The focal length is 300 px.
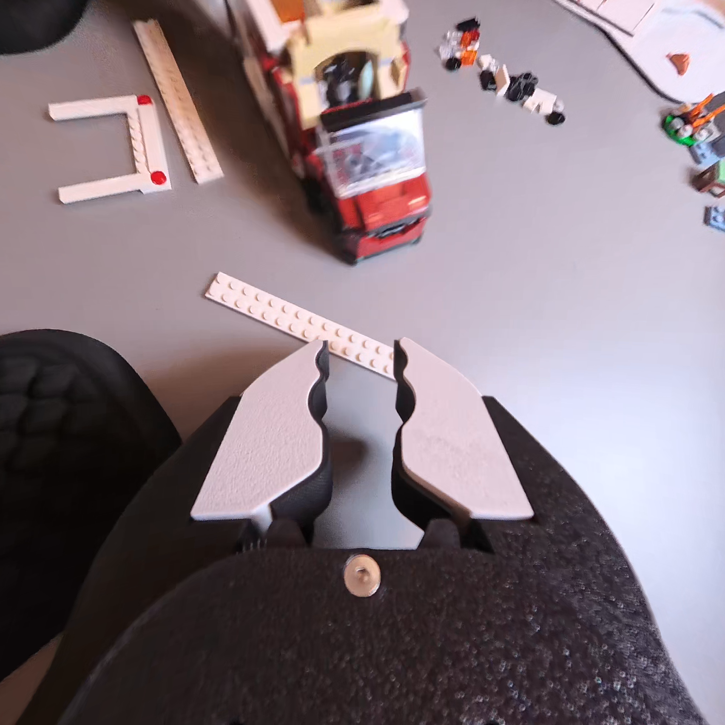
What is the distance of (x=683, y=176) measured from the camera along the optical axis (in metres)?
0.215

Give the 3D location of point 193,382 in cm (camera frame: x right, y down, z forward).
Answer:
(-8.8, 1.1, 15.9)

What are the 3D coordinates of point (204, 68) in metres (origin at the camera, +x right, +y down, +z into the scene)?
(-0.105, -0.195, 0.202)

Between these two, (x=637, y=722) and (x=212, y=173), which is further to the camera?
(x=212, y=173)

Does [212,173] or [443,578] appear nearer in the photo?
[443,578]

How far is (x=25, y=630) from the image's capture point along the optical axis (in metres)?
0.116

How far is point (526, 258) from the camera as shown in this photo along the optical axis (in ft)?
0.625

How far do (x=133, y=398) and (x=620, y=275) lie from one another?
0.939 feet

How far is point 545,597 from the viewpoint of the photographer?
0.155 ft

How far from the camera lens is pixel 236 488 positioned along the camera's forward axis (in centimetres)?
6.7

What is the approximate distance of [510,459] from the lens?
0.242 ft

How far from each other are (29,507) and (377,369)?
0.160m

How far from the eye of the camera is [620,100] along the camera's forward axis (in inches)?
8.89

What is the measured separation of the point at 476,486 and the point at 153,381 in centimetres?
16.1

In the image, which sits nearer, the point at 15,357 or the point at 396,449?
the point at 396,449

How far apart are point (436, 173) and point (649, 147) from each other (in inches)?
6.35

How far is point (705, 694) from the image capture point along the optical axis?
0.146 metres

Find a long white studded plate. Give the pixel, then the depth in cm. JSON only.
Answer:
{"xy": [298, 321], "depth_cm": 16.9}
